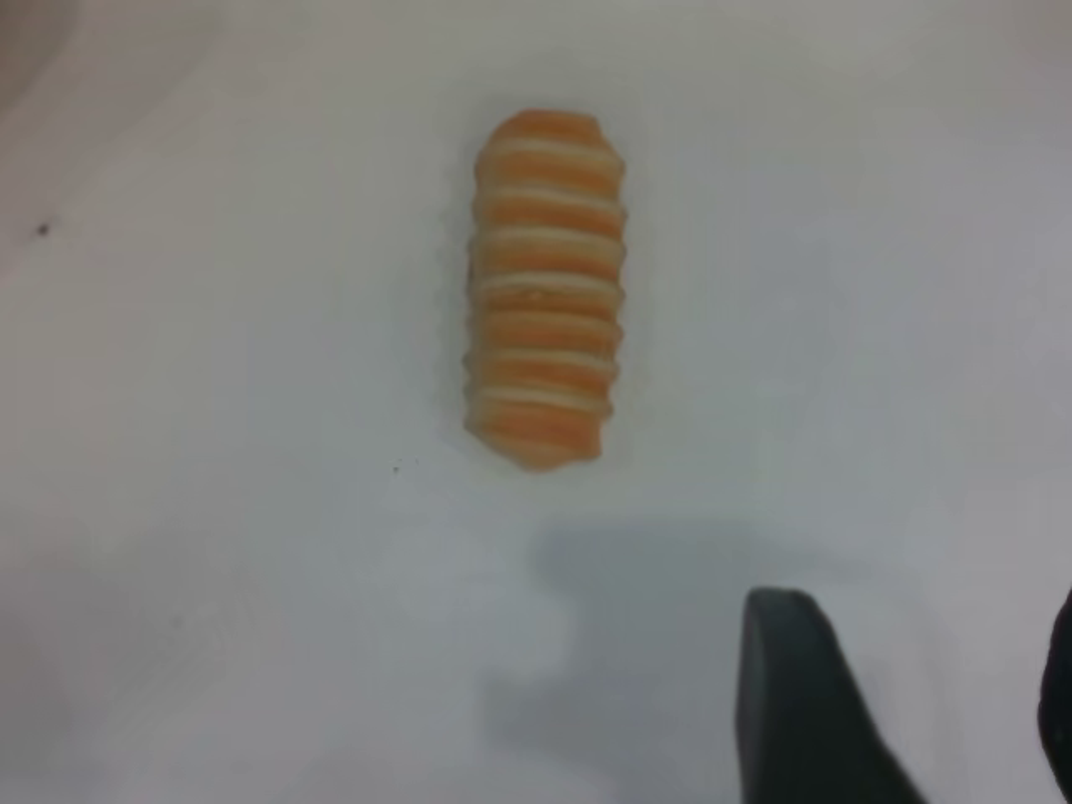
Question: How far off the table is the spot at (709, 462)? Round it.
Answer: roughly 0.00 m

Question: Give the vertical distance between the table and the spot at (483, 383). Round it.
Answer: roughly 0.03 m

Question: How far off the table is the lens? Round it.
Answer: roughly 0.42 m

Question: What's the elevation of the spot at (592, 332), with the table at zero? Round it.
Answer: roughly 0.04 m

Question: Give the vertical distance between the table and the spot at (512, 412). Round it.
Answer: roughly 0.04 m

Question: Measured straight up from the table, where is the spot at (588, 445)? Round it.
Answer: roughly 0.03 m

